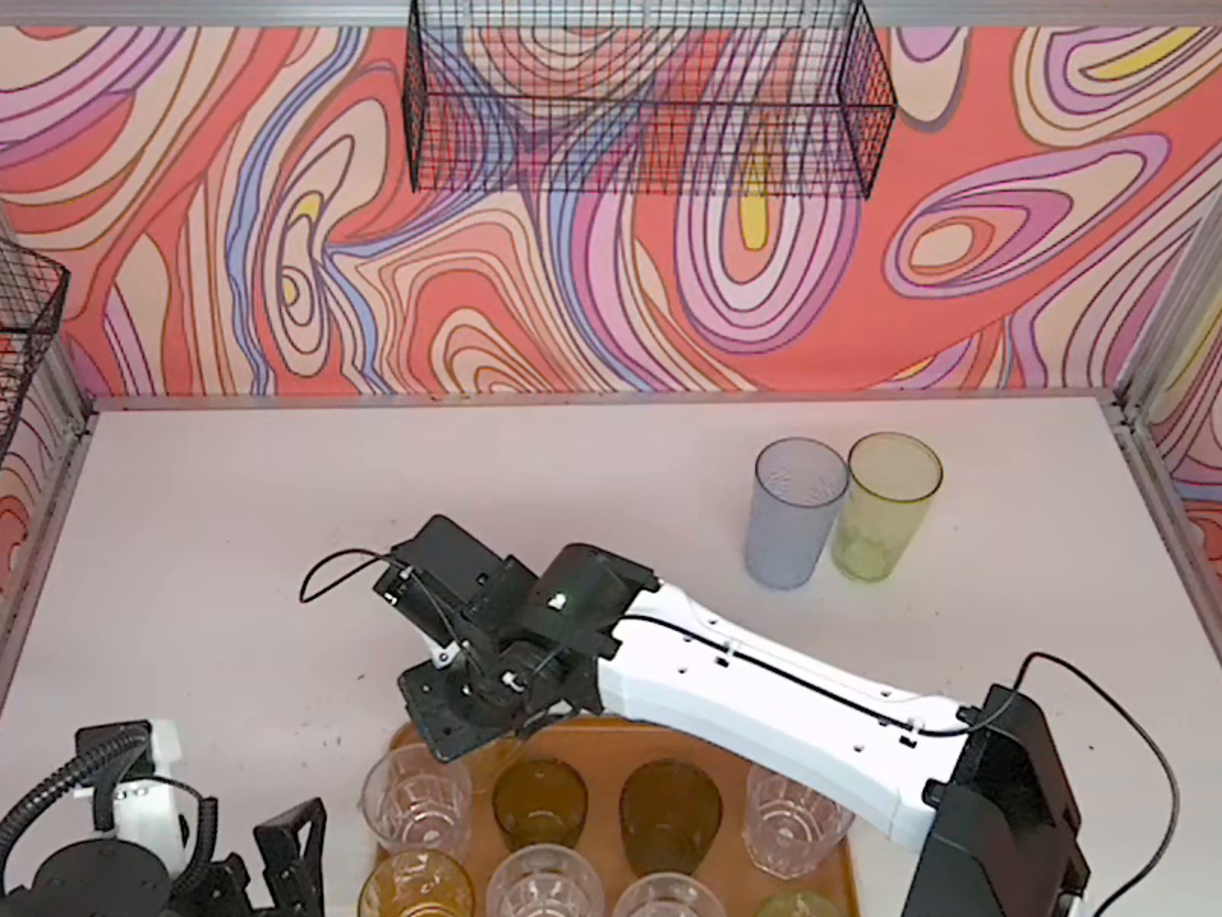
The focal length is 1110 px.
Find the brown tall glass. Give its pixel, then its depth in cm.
(669, 809), 85.6 cm
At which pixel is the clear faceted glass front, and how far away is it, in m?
(544, 902), 0.870 m
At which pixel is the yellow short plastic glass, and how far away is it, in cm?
(415, 907), 87.0 cm
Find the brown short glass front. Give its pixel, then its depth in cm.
(535, 799), 85.8 cm
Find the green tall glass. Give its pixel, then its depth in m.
(892, 476), 0.983 m
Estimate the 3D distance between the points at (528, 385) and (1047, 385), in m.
0.59
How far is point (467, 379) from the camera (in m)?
1.26
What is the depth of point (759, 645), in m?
0.57
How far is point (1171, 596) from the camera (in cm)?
107.6
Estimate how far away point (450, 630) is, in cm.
64.0
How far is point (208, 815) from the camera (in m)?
0.56
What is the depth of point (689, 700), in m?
0.56
